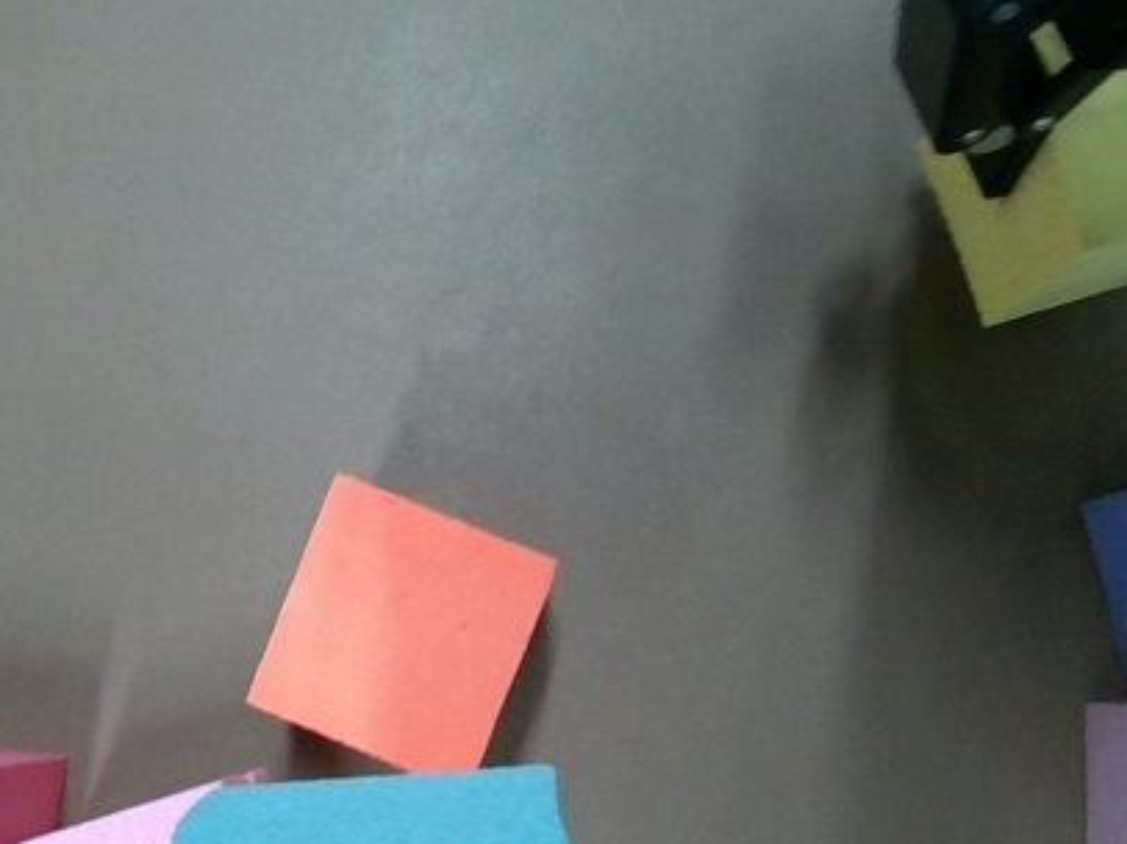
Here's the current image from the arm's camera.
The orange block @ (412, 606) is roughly 5.8 centimetres across.
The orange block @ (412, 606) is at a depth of 26.5 centimetres.
